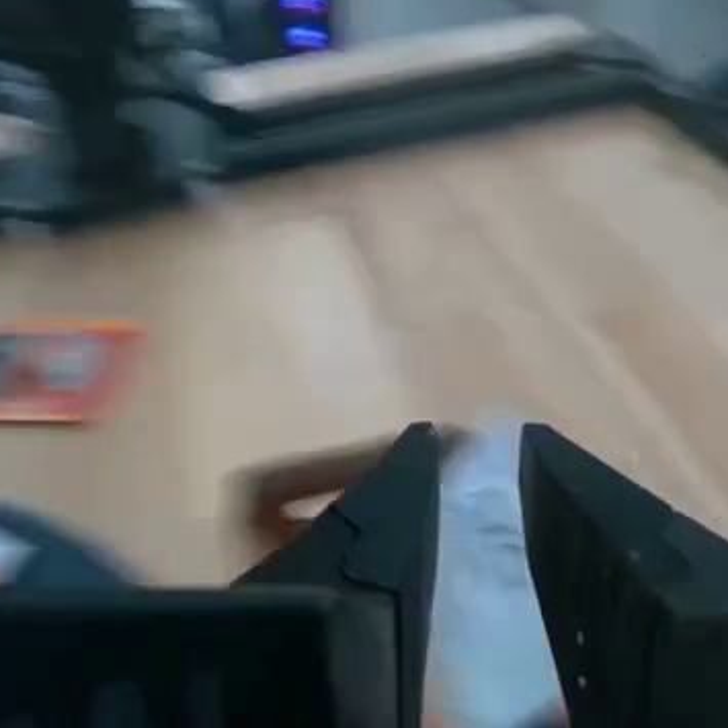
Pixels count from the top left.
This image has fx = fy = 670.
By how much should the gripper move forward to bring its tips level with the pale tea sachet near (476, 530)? 1.9 in.
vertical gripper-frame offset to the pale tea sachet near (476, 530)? Down: 1.8 in.
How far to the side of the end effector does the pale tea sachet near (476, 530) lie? Right: 0.3 in.
